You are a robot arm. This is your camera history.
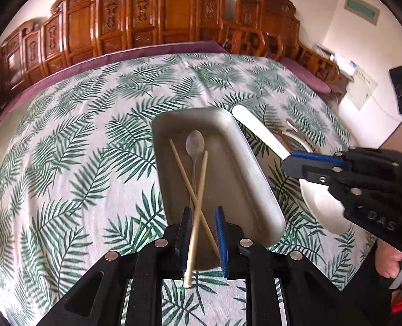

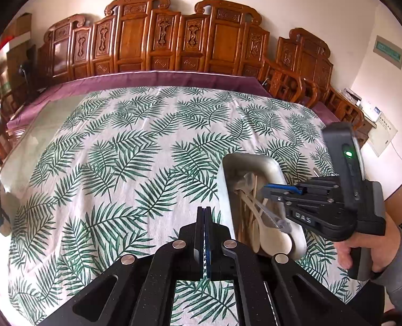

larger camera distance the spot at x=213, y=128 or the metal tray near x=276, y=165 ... spot at x=213, y=128
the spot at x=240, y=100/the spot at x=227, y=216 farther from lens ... spot at x=240, y=100
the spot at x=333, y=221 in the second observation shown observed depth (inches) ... 4.2
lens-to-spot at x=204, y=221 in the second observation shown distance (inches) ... 3.9
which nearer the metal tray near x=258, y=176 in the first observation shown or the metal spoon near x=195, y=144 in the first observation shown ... metal tray
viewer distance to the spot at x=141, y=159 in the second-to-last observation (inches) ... 9.5
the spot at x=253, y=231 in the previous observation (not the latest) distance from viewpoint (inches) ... 7.8
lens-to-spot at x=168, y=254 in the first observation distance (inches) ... 2.8
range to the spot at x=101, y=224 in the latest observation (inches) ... 9.0
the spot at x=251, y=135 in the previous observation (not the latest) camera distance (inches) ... 11.8
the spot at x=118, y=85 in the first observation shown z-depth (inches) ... 14.1
